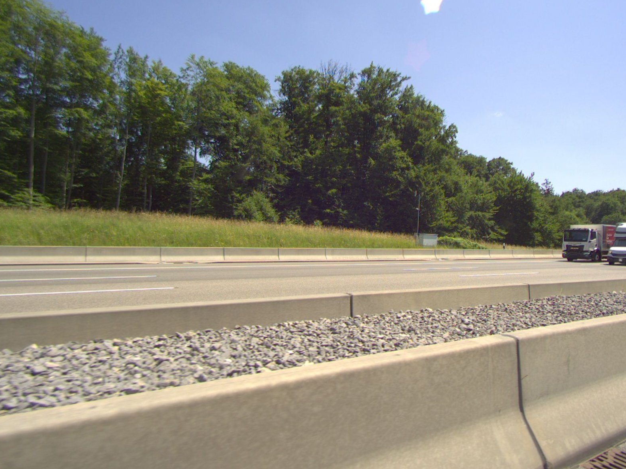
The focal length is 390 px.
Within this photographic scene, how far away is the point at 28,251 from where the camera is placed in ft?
62.9

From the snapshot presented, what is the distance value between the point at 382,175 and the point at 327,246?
29.4m

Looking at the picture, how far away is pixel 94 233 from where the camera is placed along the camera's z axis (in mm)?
24894

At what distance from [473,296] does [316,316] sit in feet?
8.75

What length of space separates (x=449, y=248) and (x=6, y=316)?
103 feet

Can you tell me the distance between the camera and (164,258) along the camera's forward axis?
21.8 metres

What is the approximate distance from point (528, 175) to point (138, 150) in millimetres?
65571

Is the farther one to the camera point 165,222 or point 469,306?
point 165,222

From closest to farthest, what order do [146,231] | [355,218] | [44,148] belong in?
[146,231] < [355,218] < [44,148]

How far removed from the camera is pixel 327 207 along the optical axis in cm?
5210

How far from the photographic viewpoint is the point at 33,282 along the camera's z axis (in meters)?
11.4

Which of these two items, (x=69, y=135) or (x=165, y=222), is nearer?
(x=165, y=222)

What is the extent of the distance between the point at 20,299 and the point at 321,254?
63.8 ft

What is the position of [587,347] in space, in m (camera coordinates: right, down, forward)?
(2.20, 0.87, 3.07)

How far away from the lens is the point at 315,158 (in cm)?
5388

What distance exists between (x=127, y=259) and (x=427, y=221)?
121 ft

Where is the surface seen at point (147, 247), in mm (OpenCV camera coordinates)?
(-8953, 669, 21651)

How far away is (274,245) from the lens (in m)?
25.2

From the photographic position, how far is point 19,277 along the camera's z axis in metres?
12.6

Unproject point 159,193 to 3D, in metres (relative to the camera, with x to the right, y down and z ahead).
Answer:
(-28.51, -7.35, 74.08)

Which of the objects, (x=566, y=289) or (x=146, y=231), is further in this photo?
(x=146, y=231)

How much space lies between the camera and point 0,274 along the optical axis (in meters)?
13.2

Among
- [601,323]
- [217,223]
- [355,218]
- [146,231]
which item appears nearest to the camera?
[601,323]
